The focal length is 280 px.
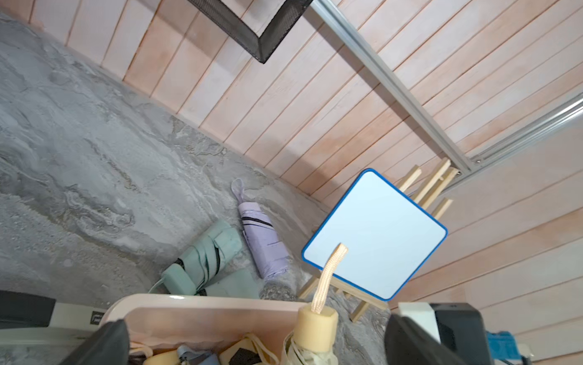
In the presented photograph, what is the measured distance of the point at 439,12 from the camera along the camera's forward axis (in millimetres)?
612

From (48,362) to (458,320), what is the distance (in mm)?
384

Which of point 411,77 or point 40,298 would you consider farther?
point 411,77

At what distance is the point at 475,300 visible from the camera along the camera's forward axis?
80.6cm

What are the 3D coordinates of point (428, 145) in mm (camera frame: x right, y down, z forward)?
(389, -103, 870)

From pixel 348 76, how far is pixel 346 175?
30.9cm

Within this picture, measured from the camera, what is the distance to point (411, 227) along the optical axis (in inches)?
24.60

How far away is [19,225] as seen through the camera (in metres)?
0.311

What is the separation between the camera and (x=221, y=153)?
0.679 m

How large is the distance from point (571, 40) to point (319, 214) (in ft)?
2.225

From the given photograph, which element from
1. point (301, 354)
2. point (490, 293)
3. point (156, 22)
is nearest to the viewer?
point (301, 354)

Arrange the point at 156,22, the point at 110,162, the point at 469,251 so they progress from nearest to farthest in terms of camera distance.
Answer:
the point at 110,162 → the point at 156,22 → the point at 469,251

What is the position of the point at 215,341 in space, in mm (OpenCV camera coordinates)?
(-107, 204, 385)

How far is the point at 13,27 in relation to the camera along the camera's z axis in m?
0.434

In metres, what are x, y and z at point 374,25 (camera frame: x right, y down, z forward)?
(0.171, -0.312, 0.610)

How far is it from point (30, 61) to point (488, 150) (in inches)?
43.86

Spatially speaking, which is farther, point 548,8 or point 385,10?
point 548,8

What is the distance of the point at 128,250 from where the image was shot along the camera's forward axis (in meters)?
0.395

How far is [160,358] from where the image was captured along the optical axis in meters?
0.318

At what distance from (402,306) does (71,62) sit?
648 millimetres

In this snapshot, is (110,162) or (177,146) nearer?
(110,162)

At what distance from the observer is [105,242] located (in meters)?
0.378

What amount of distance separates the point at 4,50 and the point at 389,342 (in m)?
0.645
